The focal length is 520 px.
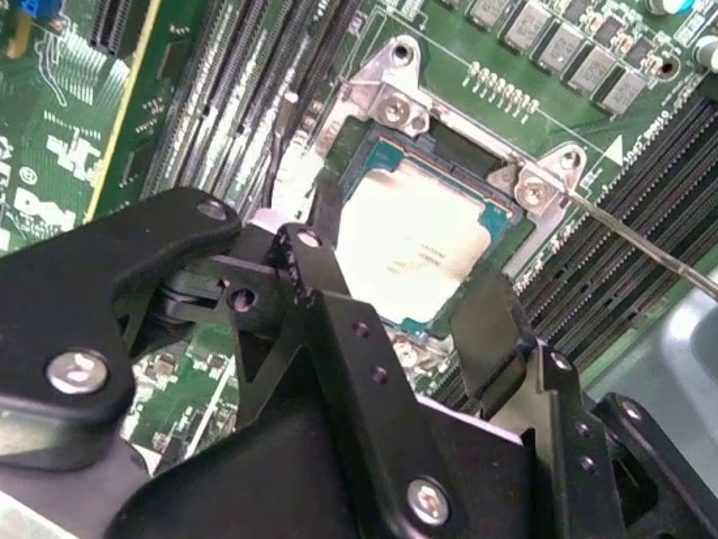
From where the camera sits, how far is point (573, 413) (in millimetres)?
96

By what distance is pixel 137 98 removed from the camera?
0.120 meters

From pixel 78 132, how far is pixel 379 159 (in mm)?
90

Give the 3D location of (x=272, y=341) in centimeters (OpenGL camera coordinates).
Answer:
(-1.8, -1.5, -11.0)

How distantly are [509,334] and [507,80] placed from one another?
0.225 ft

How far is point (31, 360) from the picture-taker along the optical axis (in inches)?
2.33

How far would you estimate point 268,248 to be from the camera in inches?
4.50

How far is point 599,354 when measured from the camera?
7.03 inches

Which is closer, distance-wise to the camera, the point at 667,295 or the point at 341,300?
the point at 341,300

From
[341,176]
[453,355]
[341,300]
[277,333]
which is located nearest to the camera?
[341,300]

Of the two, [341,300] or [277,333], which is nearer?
[341,300]

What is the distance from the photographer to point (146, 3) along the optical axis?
0.442ft

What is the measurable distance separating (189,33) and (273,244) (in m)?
0.061

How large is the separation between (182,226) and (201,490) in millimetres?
51

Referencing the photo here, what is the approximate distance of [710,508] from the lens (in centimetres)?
9.0

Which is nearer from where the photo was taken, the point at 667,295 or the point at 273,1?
the point at 273,1

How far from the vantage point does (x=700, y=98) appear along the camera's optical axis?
5.22 inches

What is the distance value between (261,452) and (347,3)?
0.371 ft

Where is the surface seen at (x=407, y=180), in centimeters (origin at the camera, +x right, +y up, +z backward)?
(1.4, 2.5, -14.9)

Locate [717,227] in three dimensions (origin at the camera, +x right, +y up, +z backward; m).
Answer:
(0.108, 0.013, -0.151)

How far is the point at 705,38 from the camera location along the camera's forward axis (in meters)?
0.129

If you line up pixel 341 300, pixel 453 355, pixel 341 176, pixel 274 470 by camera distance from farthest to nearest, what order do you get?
1. pixel 453 355
2. pixel 341 176
3. pixel 341 300
4. pixel 274 470

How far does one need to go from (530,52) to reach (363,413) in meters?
0.108
